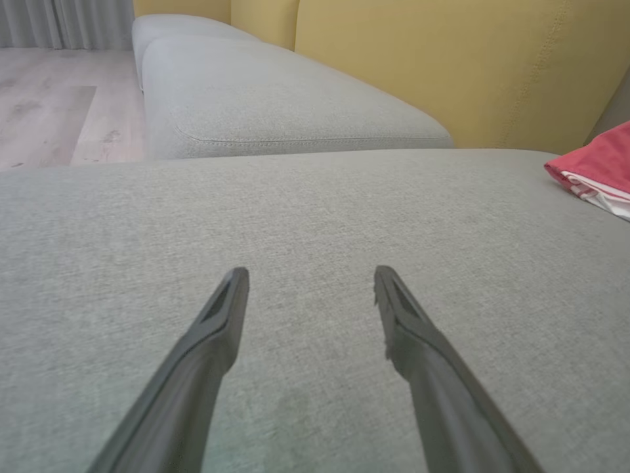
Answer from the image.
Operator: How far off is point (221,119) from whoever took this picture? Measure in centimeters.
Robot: 48.6 centimeters
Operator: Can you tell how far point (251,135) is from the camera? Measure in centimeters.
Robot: 47.7 centimeters
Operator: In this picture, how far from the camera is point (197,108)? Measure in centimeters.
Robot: 51.5 centimeters
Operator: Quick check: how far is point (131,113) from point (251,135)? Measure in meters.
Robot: 1.323 meters
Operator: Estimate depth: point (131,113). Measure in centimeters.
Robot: 147.8 centimeters
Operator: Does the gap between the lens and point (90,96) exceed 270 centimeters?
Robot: no
